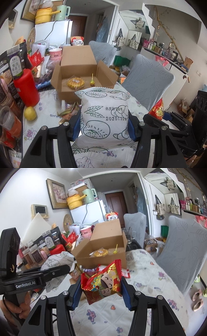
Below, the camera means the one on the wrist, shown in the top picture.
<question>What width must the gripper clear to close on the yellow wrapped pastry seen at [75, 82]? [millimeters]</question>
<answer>93 millimeters</answer>
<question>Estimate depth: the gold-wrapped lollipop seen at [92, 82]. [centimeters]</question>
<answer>43.2 centimeters</answer>
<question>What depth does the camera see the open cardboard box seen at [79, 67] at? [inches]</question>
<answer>17.9 inches</answer>
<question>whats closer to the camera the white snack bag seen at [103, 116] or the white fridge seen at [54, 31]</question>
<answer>The white snack bag</answer>
